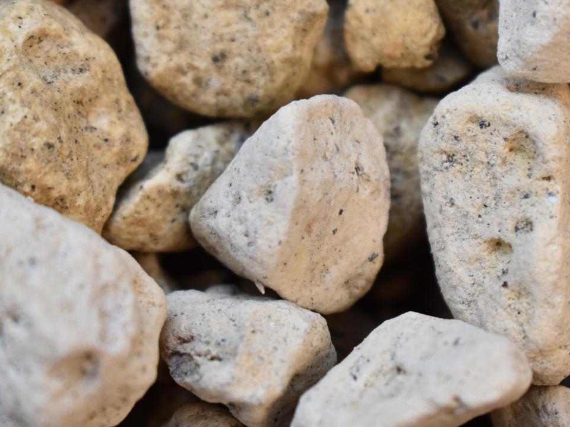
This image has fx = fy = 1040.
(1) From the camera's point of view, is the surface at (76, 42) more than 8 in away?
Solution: No
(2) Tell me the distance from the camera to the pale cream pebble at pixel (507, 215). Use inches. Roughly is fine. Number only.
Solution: 3
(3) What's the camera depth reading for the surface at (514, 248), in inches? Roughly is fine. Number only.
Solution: 3
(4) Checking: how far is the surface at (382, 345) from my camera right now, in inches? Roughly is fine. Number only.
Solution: 3
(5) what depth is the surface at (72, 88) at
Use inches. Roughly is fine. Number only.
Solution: 3
